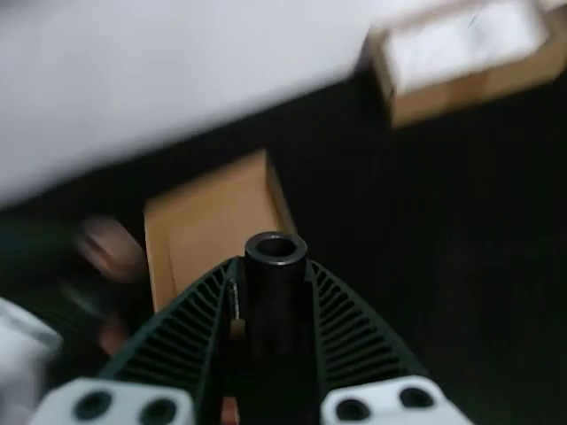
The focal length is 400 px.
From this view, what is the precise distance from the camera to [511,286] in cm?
33.9

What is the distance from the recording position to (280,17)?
47.0cm

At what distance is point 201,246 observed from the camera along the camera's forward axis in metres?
0.452

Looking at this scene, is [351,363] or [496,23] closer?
[351,363]

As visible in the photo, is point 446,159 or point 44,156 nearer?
point 446,159

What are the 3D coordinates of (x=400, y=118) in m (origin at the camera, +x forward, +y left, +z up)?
(0.470, -0.126, 0.111)

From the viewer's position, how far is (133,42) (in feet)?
1.528

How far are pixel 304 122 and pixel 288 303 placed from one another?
1.360 ft

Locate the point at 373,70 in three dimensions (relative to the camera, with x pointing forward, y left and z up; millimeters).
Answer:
(529, -106, 188)

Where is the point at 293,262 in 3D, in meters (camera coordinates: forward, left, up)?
(0.121, 0.000, -0.015)

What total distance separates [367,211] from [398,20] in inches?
10.15

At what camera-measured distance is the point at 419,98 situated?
1.482 ft

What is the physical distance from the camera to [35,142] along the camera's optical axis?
1.854 feet

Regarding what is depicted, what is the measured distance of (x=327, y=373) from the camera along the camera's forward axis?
8.5 cm

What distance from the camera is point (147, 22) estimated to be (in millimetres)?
448

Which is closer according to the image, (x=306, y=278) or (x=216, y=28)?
(x=306, y=278)

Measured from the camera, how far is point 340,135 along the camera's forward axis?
0.484 meters

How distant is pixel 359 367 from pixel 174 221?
0.428 meters

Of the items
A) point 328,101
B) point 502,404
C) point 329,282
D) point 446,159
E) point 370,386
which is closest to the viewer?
point 370,386

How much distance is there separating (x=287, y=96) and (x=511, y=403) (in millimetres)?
430

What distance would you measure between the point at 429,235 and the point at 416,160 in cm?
9.2

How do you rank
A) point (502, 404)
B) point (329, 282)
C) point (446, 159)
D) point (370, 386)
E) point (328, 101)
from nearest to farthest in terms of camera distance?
1. point (370, 386)
2. point (329, 282)
3. point (502, 404)
4. point (446, 159)
5. point (328, 101)

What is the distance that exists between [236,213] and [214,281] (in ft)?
1.131
